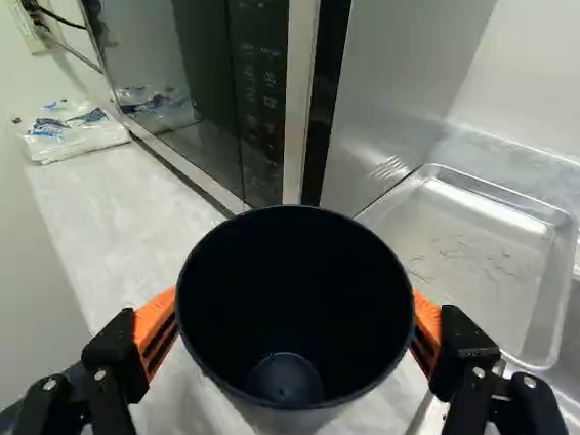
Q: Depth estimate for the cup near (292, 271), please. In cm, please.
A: 14.7 centimetres
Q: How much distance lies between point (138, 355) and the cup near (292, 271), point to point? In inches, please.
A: 3.5 inches
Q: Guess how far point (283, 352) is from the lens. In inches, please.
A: 7.6 inches
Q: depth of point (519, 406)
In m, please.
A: 0.092 metres
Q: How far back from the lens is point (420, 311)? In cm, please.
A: 12.7 centimetres
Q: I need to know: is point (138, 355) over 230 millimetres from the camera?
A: no
